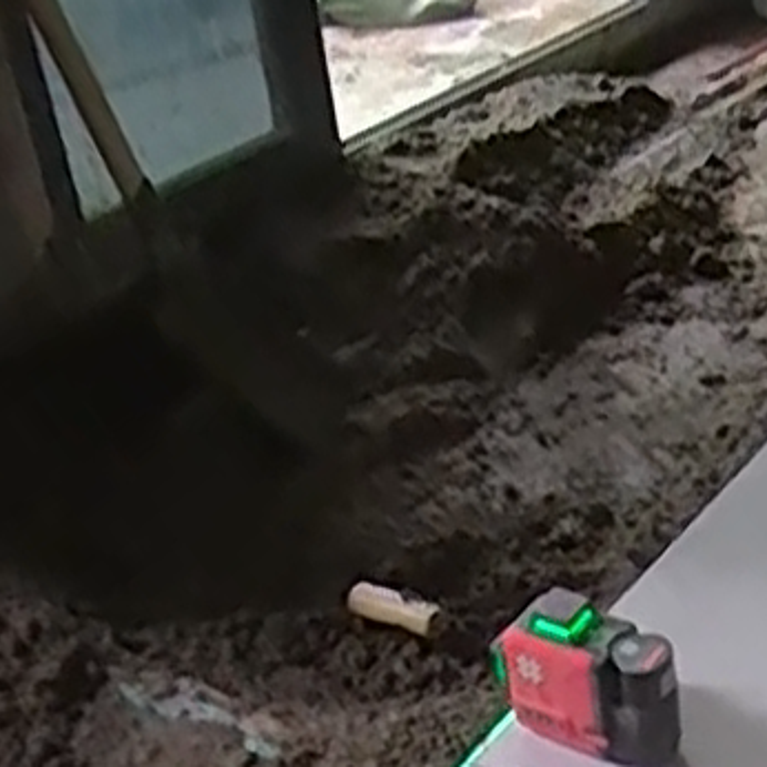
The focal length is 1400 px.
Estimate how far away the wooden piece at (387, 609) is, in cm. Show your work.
Edge pixels: (347, 593), (433, 622)
True size ≈ 8.5 cm
Apparent size = √((433 - 347)² + (622 - 593)²) = 91 px
Distance from the camera = focal length · true size / apparent size = 1400 · 8.5 / 91 = 130.8 cm
